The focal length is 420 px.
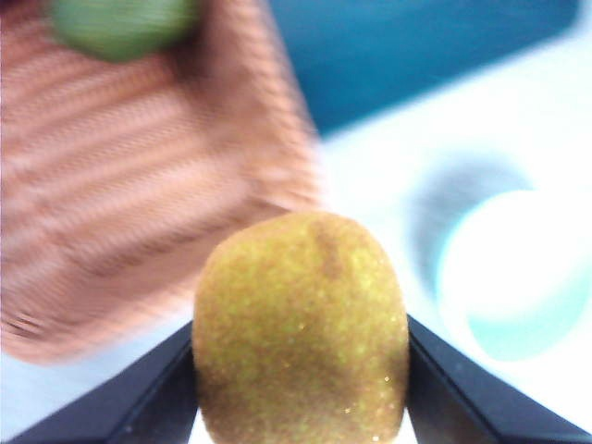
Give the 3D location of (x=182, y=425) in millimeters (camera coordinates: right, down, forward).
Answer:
(-28, 47, 98)

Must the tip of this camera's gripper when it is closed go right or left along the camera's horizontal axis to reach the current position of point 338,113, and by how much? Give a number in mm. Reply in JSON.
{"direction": "right", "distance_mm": 24}

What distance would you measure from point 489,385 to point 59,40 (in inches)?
10.66

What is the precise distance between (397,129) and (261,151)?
0.115m

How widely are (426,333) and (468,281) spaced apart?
0.817 feet

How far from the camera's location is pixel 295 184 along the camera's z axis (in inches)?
9.52

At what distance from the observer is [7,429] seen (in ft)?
0.921

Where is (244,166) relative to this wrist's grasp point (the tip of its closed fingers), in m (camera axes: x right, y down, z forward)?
(-0.041, -0.067, 0.161)

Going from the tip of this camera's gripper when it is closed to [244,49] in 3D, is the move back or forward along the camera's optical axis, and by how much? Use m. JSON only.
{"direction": "forward", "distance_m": 0.110}

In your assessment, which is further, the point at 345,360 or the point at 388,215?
the point at 388,215

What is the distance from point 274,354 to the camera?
8.3 cm

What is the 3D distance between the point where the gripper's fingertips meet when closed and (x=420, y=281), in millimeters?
222

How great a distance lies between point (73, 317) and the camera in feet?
0.777

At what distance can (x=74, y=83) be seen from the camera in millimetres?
268

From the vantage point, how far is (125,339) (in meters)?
0.288

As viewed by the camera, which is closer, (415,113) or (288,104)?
(288,104)

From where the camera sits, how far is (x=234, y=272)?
0.296ft

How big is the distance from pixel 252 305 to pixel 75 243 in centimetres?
23.2

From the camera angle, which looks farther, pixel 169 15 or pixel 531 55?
pixel 531 55

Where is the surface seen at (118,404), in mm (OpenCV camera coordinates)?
(-34, 33, 77)

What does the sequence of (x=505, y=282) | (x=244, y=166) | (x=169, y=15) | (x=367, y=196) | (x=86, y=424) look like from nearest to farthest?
(x=86, y=424) → (x=169, y=15) → (x=244, y=166) → (x=367, y=196) → (x=505, y=282)

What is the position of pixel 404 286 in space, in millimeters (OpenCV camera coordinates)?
(78, 49, 324)

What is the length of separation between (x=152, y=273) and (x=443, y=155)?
0.226 meters

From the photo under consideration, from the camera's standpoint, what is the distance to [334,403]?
8.4 centimetres

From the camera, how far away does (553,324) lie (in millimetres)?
349

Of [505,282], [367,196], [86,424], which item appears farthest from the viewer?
[505,282]
